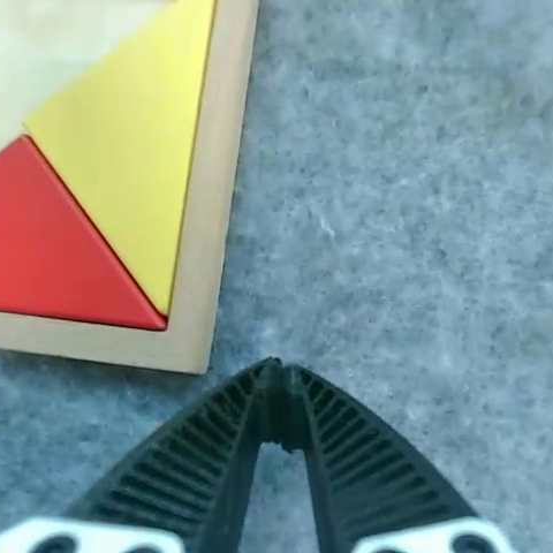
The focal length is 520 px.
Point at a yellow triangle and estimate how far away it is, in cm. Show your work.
Position in the image: (114, 133)
Edges: (30, 132), (191, 157)
Size in the image = sqrt((191 - 30)^2 + (157 - 132)^2) = 163 px
True size ≈ 4.5 cm
Distance = focal length * true size / size in the image = 520 * 4.5 / 163 = 14.4 cm
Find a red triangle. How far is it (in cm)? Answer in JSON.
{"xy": [17, 247], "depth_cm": 13.7}
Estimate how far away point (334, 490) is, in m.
0.084
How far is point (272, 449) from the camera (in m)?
0.134
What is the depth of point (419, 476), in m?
0.086
